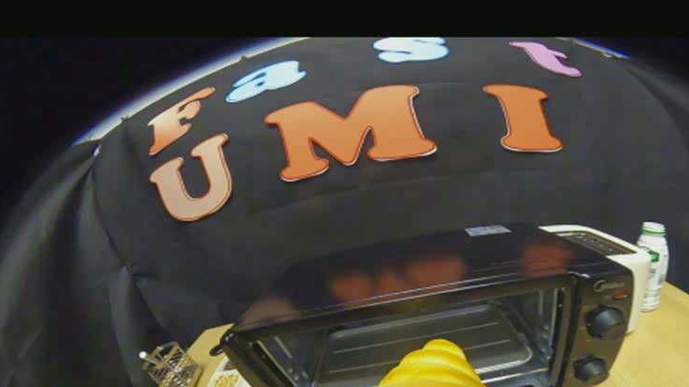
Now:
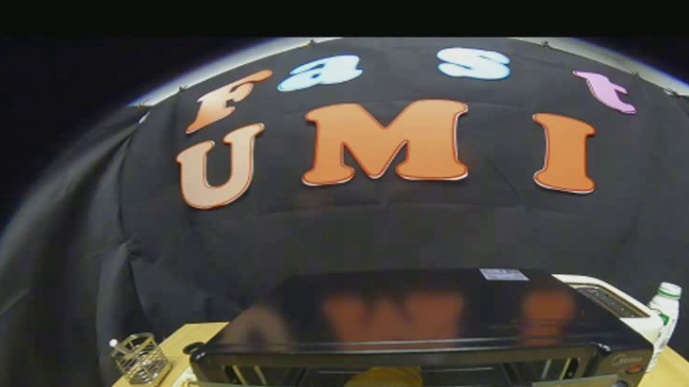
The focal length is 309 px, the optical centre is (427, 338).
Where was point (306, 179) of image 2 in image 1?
[284, 176]
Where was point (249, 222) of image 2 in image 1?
[240, 225]
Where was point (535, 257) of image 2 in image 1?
[520, 213]
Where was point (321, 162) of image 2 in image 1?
[294, 158]
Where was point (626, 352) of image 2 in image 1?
[605, 278]
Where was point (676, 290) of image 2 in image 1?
[659, 228]
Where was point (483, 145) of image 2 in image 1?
[443, 120]
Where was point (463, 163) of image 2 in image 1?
[429, 139]
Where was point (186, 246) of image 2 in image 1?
[182, 261]
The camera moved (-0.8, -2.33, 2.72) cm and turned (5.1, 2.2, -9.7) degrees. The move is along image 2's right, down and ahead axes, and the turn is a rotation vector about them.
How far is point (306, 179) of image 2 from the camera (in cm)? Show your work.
In image 1: (284, 176)
Lens distortion: too large to triangulate
Depth by eye ~ 72.1 cm
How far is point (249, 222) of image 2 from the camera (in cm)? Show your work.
In image 1: (240, 225)
Lens distortion: too large to triangulate
Depth by eye ~ 78.8 cm
